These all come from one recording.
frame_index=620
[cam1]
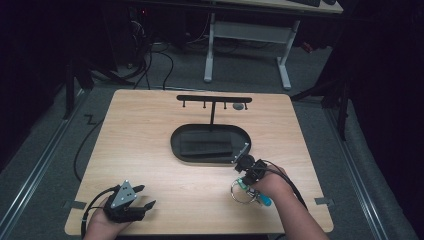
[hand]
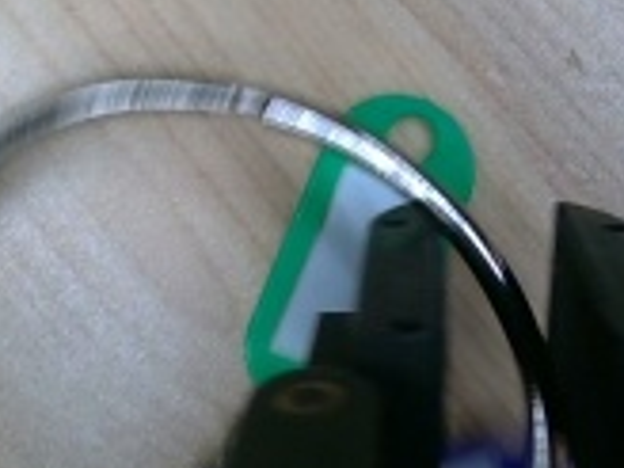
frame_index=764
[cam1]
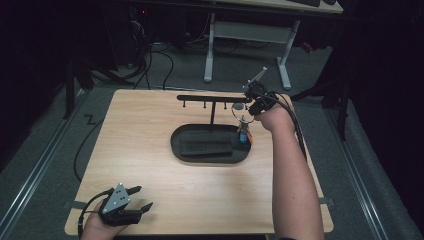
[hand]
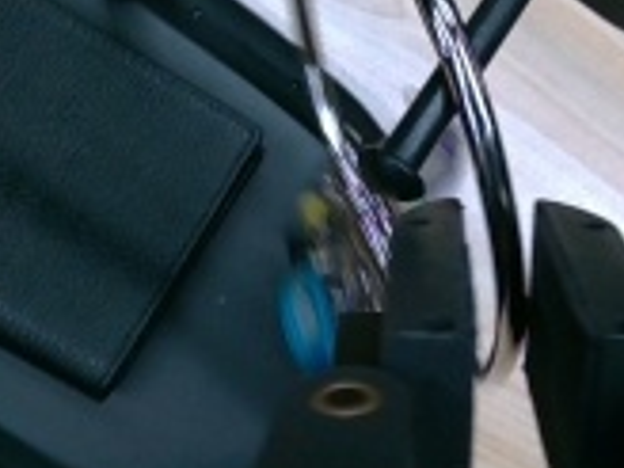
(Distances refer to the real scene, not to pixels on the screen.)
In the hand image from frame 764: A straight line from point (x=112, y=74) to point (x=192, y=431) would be 11.8 cm long.
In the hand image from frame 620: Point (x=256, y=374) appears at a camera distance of 12.0 cm.
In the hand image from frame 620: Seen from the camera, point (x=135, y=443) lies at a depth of 12.3 cm.
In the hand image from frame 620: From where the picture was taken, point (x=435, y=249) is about 9.0 cm away.
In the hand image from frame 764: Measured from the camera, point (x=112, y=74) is 28.0 cm away.
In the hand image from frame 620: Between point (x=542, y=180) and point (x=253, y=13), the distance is 4.7 cm.
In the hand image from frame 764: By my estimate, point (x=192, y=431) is 26.9 cm from the camera.
